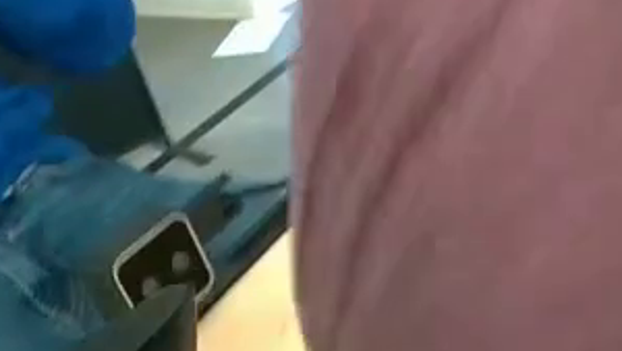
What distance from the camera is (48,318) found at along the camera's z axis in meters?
0.503

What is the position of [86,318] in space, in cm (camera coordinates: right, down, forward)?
(-17.2, 10.9, 51.1)

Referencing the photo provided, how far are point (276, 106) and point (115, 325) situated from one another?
226.1 centimetres

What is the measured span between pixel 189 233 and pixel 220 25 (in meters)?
2.967

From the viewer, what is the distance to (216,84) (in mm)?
2631

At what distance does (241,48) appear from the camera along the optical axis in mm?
2852

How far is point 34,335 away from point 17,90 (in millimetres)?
277

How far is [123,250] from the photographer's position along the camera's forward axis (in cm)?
28.6

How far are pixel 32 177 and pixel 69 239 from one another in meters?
0.084

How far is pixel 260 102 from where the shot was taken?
2394 mm

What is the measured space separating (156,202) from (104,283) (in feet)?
1.137

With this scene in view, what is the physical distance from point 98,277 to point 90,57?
394mm

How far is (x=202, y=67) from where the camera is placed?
9.221 ft

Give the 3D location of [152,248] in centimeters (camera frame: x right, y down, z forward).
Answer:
(-6.8, 3.1, 29.1)

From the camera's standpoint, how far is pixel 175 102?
101.45 inches

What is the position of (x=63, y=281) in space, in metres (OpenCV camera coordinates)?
(-0.195, 0.083, 0.527)

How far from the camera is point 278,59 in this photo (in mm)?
2674

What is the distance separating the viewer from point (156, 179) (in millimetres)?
664
